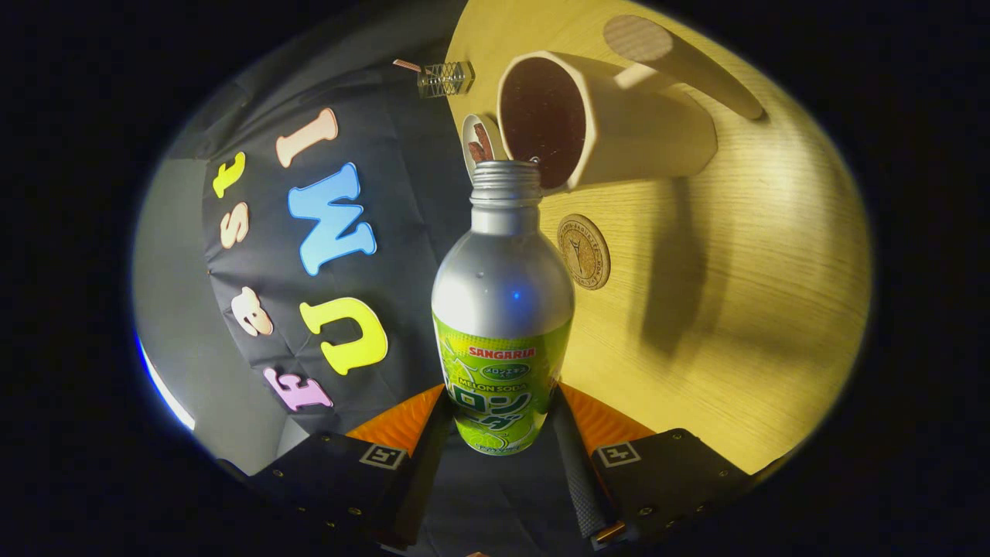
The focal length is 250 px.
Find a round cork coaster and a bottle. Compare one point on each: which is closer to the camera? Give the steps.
Round cork coaster: pixel (582, 244), depth ≈ 27.2 cm
Bottle: pixel (503, 288), depth ≈ 8.5 cm
Compare the depths: 8.5 < 27.2
Closer to the camera: bottle
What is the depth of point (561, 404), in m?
0.118
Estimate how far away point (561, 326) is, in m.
0.096
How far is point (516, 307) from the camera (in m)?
0.085
